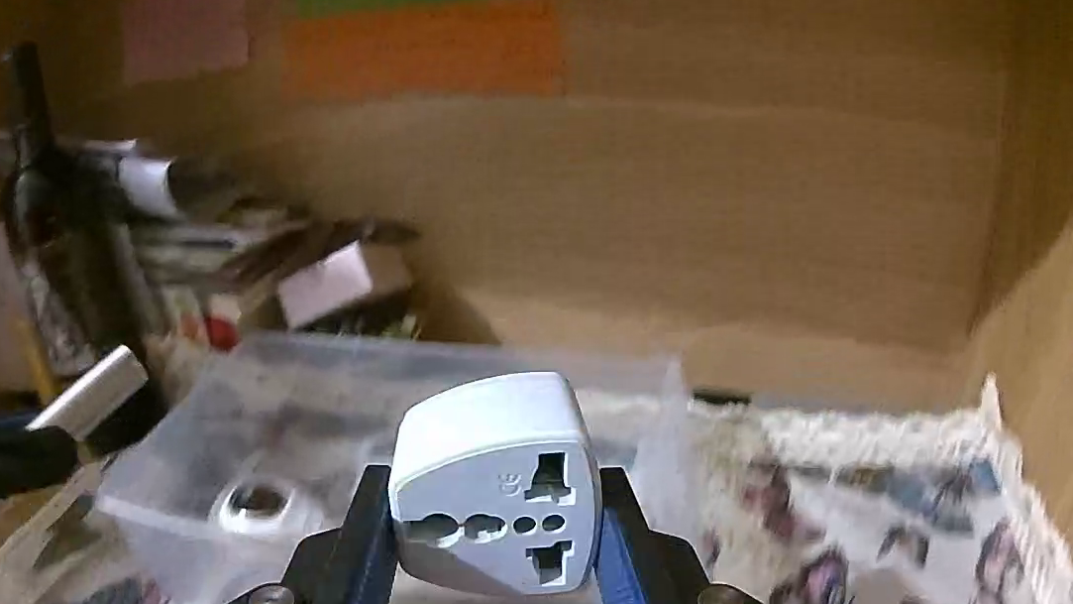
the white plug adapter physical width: 3.6 centimeters
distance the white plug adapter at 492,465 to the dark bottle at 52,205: 35.1 centimeters
